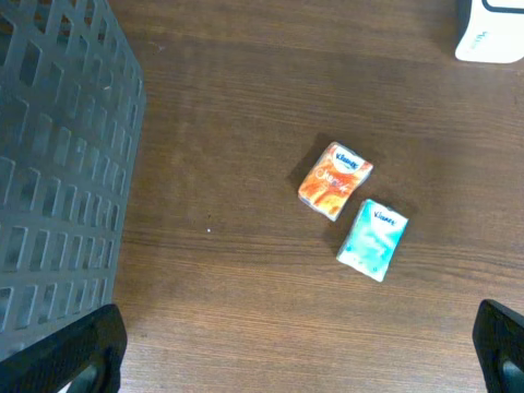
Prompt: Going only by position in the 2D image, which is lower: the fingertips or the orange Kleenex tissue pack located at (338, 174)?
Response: the fingertips

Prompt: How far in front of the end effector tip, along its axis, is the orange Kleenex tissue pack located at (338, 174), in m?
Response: 0.298

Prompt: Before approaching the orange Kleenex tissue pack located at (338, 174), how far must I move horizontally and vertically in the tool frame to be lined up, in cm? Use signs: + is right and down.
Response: +4.1, +7.9

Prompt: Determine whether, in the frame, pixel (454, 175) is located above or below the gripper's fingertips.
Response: above

